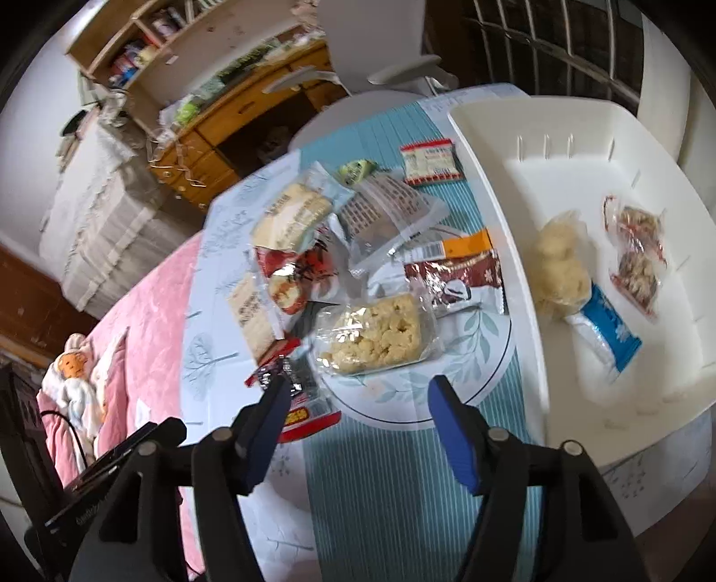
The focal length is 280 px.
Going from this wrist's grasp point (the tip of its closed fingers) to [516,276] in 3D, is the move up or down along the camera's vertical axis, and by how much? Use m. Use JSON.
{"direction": "up", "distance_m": 0.056}

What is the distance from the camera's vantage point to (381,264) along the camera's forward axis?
25.5 cm

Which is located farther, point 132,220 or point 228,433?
point 132,220

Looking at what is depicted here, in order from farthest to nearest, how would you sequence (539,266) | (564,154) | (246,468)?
(564,154), (539,266), (246,468)

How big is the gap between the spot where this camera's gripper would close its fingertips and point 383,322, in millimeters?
97

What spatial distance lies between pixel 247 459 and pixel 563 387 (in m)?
0.223

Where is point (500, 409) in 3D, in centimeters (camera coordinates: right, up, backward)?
(11.3, -8.1, -18.7)

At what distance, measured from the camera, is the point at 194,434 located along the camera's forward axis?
0.297 m

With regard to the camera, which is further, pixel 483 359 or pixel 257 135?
pixel 257 135

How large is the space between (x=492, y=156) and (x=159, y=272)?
989 millimetres

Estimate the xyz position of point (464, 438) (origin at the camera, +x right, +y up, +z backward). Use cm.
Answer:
(3.2, -4.0, -7.3)

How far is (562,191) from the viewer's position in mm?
225

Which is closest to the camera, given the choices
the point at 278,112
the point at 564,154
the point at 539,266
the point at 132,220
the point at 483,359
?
the point at 539,266

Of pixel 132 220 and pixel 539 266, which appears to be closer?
pixel 539 266

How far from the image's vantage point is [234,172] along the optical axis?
115.5 cm

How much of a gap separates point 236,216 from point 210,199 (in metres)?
1.089

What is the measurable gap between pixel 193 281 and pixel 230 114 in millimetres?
962

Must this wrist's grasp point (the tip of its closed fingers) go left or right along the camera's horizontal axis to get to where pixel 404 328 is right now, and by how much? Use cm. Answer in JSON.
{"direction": "right", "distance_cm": 3.5}

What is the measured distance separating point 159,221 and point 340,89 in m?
1.125

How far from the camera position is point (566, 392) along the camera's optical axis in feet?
0.546

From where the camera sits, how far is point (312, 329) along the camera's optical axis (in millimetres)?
282

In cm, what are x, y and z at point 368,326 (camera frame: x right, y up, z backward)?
(0.8, -1.5, -22.5)

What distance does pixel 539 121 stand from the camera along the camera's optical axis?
0.204 meters

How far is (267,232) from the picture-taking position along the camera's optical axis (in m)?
0.327

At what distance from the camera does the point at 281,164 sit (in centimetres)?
44.9

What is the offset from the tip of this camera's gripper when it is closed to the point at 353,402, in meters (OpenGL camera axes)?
(-0.006, -0.049, -0.108)

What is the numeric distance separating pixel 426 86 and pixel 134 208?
1.450 metres
